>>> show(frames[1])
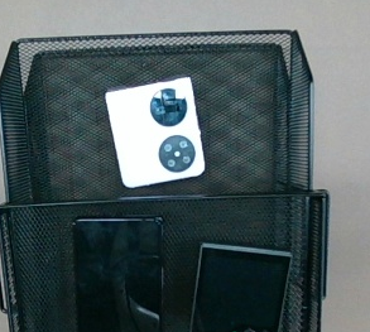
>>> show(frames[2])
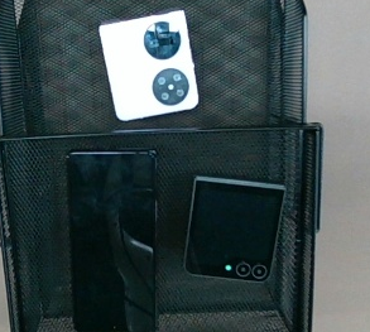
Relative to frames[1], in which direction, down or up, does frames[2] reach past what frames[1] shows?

Down.

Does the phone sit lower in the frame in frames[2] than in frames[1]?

No.

